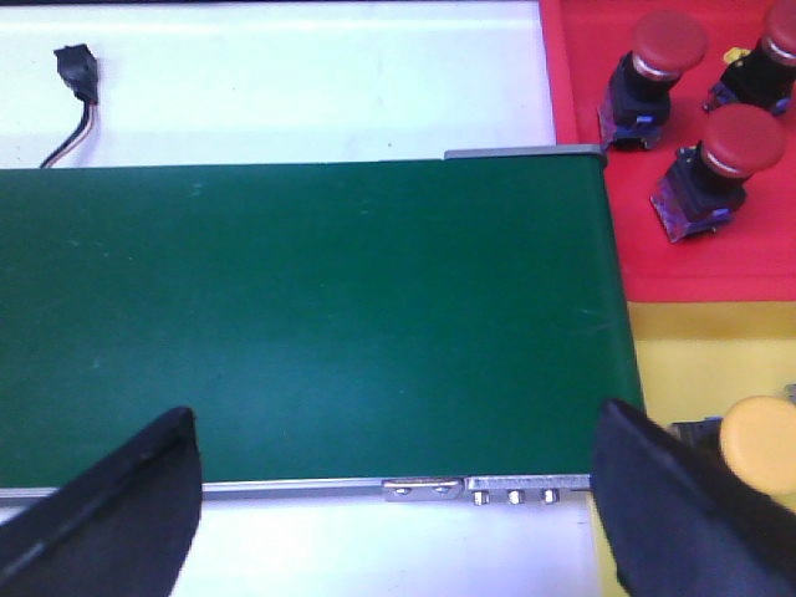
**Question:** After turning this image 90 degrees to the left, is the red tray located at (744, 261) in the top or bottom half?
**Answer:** top

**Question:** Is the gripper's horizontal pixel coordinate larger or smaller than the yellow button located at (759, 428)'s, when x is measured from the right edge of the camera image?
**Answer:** larger

